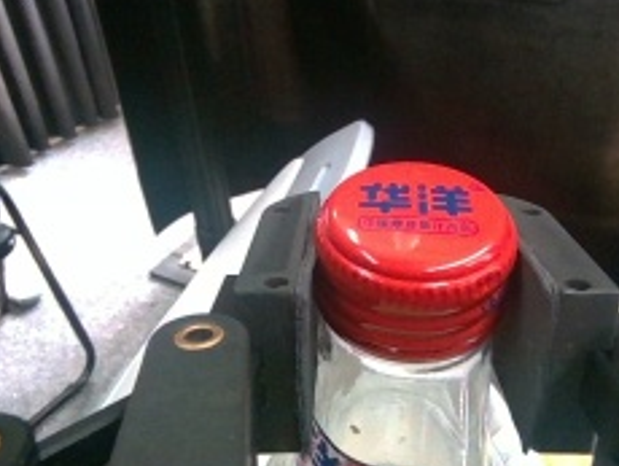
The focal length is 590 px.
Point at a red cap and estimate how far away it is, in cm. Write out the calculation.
Pixel: (415, 233)
Edges: (321, 261), (512, 261)
Size in the image = 512 - 321 = 191 px
Physical size: about 2.8 cm
Distance = focal length * physical size / size in the image = 590 * 2.8 / 191 = 8.6 cm
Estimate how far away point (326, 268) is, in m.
0.09
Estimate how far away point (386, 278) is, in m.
0.08
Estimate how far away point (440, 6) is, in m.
1.17
